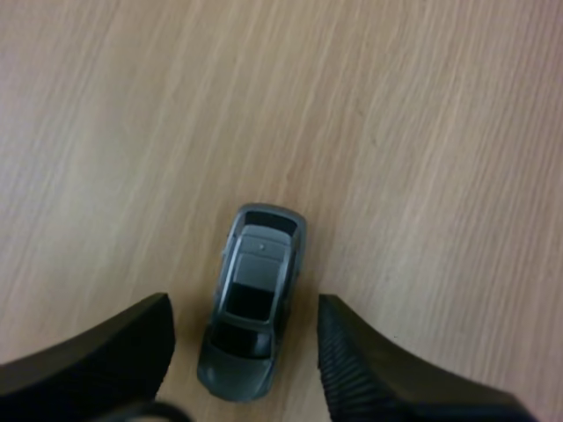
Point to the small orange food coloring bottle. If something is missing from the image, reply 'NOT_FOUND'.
NOT_FOUND
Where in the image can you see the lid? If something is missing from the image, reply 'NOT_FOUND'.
NOT_FOUND
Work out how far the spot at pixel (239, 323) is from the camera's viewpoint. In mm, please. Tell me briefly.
Its depth is about 109 mm.
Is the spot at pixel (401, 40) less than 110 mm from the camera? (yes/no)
No.
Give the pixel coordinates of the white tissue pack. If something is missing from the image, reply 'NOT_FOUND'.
NOT_FOUND
